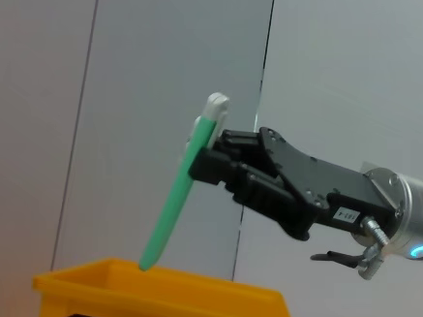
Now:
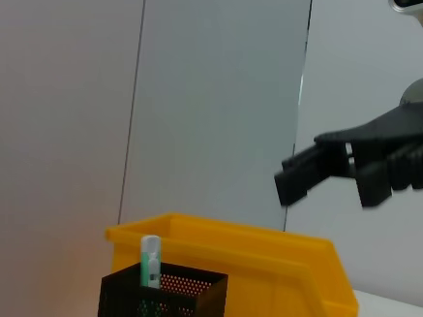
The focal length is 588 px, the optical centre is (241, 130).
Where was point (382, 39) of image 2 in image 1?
[337, 84]
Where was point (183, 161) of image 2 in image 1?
[127, 202]
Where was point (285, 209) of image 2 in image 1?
[234, 255]
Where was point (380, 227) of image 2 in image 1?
[331, 275]
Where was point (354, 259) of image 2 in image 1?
[304, 309]
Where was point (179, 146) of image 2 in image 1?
[124, 187]
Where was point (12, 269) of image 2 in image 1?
out of view
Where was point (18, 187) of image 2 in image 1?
out of view
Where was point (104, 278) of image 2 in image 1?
out of view
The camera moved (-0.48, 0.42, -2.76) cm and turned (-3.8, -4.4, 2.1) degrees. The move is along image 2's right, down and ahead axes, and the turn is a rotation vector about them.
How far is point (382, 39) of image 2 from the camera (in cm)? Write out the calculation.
Match in image 1: (337, 84)
Lens distortion: small
Corrected for the turn = (337, 84) rotated by (3.8, 4.4, -2.1) degrees = (382, 39)
Shift in x = 382 − 382 = 0 px, too small to triangulate
Depth ≈ 93.7 cm
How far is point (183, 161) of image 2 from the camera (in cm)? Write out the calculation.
Match in image 1: (127, 202)
Lens distortion: small
Corrected for the turn = (127, 202) rotated by (3.8, 4.4, -2.1) degrees = (176, 165)
Shift in x = 176 − 183 = -7 px, too small to triangulate
Depth ≈ 74.9 cm
